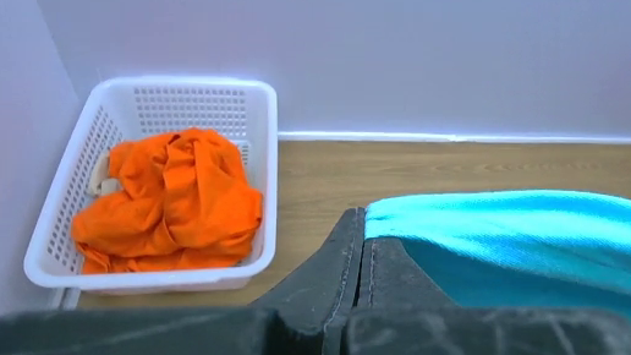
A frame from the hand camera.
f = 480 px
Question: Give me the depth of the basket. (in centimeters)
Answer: 73.9

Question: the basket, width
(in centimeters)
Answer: 26.4

